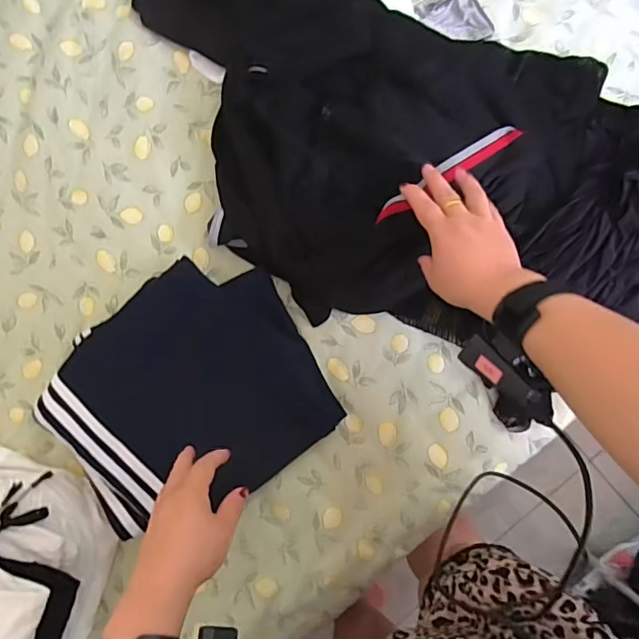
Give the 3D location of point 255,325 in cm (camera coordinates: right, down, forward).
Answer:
(-7.1, 0.7, 55.0)

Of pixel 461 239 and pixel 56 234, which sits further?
pixel 56 234

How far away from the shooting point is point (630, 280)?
0.533m

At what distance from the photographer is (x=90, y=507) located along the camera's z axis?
0.586 metres

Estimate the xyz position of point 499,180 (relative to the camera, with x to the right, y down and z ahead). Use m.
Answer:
(0.198, -0.153, 0.548)

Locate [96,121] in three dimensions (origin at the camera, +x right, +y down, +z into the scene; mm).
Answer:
(-280, -249, 626)

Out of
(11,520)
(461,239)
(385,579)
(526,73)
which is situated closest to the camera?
(461,239)

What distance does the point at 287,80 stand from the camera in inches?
21.33

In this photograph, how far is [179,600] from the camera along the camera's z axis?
0.380 meters

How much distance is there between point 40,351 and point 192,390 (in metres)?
0.233

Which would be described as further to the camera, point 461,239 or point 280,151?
point 280,151

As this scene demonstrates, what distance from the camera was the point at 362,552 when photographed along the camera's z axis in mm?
580

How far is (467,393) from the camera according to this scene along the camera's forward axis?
1.933 ft

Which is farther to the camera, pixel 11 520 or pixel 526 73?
pixel 526 73

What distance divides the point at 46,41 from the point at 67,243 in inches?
10.25

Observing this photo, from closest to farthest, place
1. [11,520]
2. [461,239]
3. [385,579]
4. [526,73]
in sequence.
[461,239] < [11,520] < [526,73] < [385,579]

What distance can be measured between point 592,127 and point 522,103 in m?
0.087

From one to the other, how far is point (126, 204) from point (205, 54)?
20.9 centimetres

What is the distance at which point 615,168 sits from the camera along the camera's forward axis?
563mm

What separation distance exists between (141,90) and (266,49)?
172mm

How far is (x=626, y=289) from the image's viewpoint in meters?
0.532

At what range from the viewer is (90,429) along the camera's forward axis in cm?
55.3

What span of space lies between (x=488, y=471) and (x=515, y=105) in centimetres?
42.4
